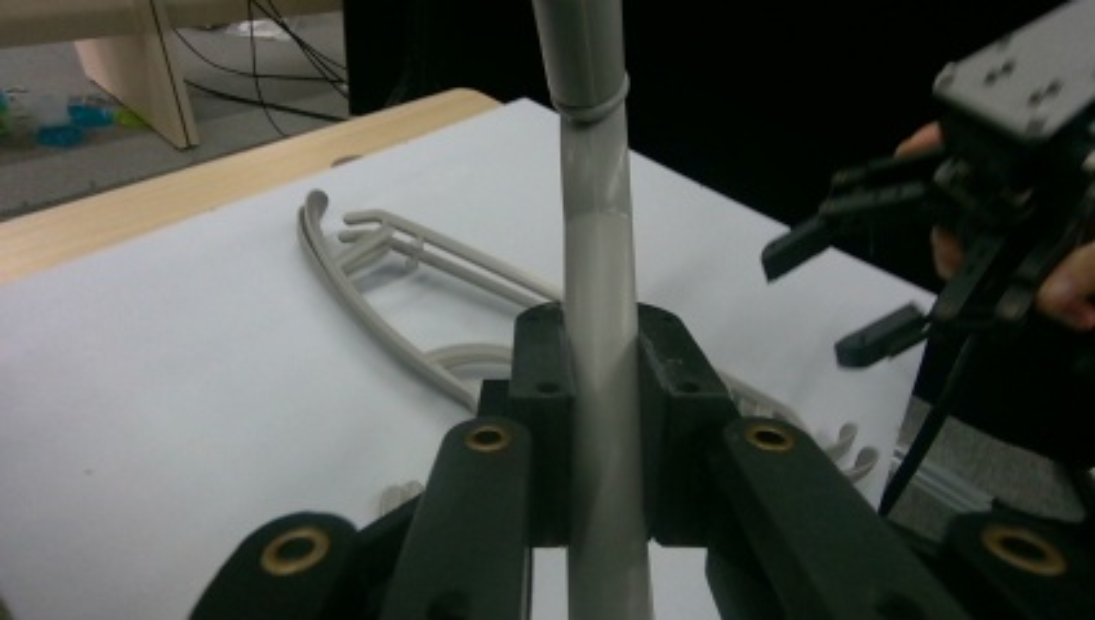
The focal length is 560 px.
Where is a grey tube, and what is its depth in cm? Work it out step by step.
Location: (600, 388)
Opposite edges: (564, 311), (636, 307)
Span in pixels = sqrt((636 - 564)**2 + (311 - 307)**2) = 72 px
Physical span ~ 1.3 cm
Depth = focal length * physical span / span in pixels = 560 * 1.3 / 72 = 10.1 cm
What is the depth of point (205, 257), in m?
0.40
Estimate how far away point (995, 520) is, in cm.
5.8
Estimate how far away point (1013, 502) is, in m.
1.07
